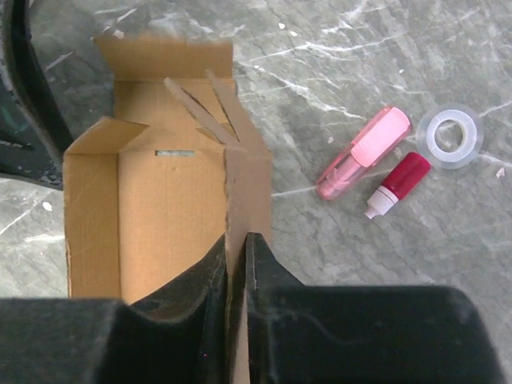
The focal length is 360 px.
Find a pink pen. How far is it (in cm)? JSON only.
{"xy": [384, 131], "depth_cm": 26.3}
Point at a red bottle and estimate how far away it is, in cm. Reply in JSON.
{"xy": [408, 172], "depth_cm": 26.3}
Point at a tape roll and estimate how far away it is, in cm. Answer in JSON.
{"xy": [449, 160], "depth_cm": 27.3}
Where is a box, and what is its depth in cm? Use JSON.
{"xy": [169, 164], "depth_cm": 26.3}
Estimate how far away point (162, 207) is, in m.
0.267
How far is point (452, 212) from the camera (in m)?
0.285
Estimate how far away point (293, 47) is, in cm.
26.8
